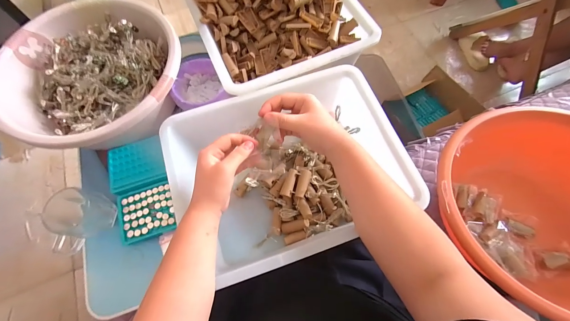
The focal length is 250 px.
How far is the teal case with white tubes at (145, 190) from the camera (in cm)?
47.9
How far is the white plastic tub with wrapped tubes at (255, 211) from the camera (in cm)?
46.0
